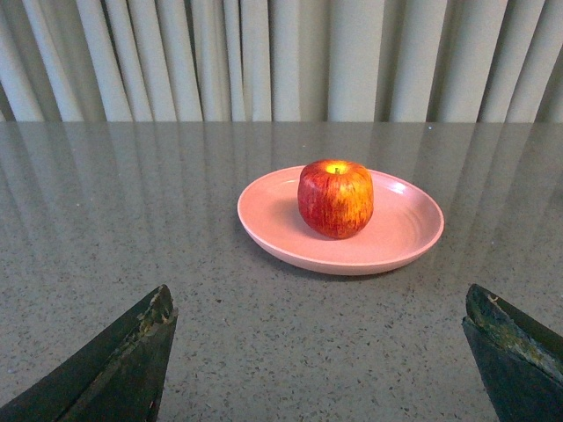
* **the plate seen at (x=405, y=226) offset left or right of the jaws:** 11.6 cm to the right
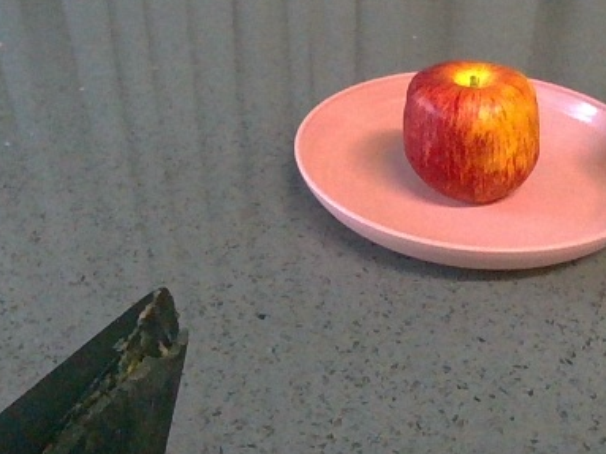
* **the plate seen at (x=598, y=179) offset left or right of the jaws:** 11.6 cm to the right
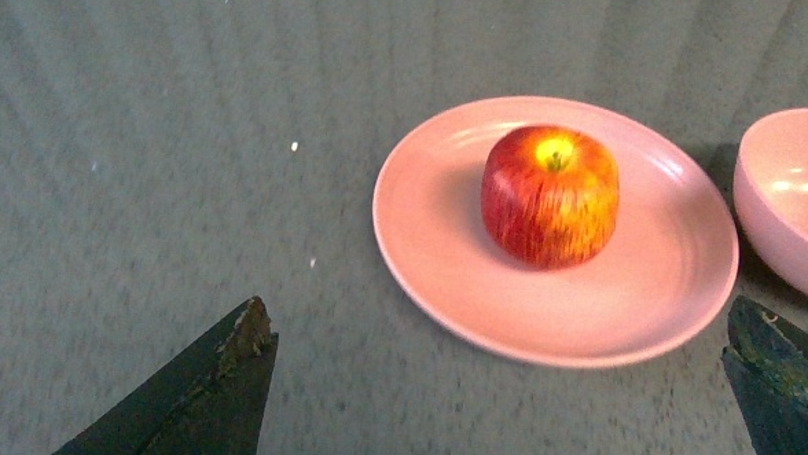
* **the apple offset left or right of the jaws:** 4.4 cm to the right
